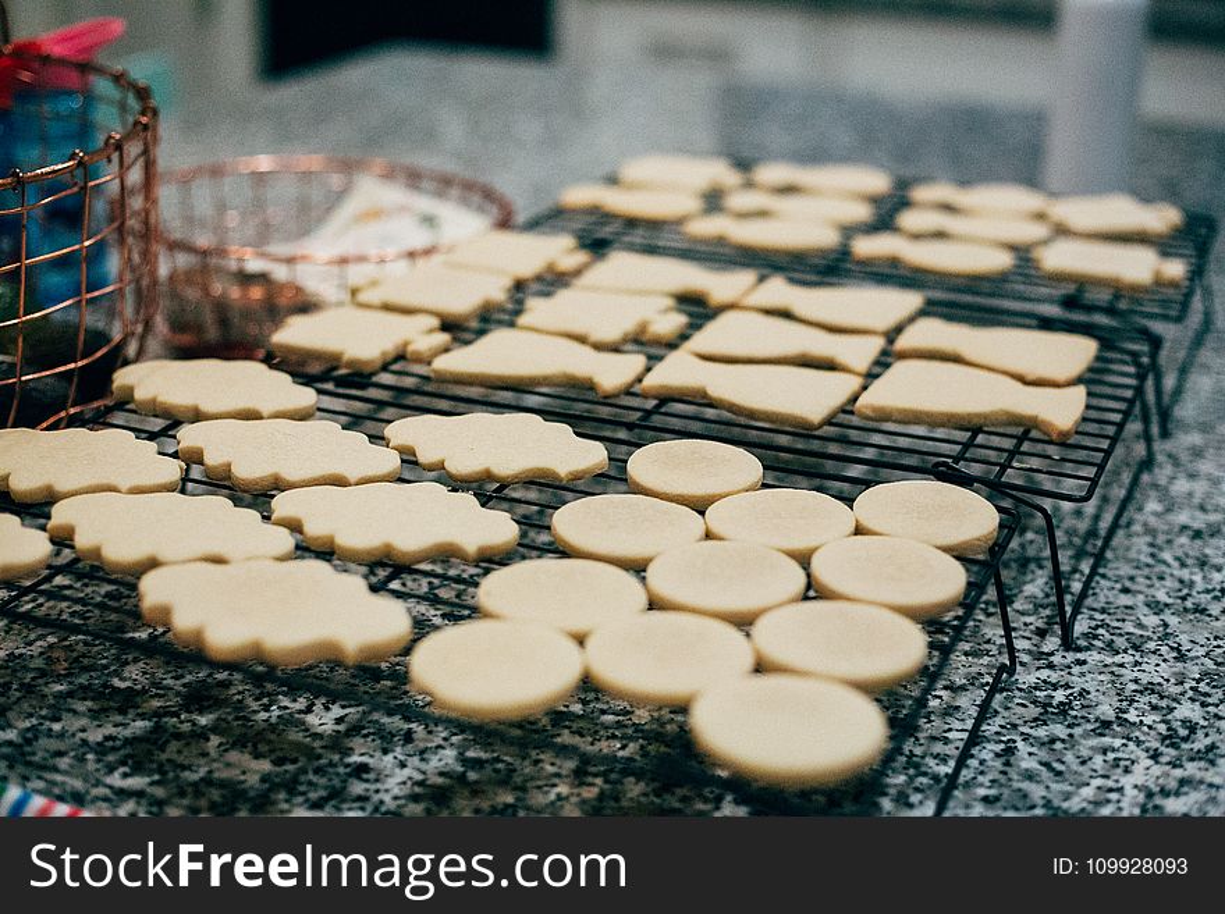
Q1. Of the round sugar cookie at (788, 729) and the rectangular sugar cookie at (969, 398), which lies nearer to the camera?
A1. the round sugar cookie

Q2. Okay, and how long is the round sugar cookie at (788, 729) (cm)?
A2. 7 cm

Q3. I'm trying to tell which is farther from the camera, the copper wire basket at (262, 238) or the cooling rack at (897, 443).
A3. the copper wire basket

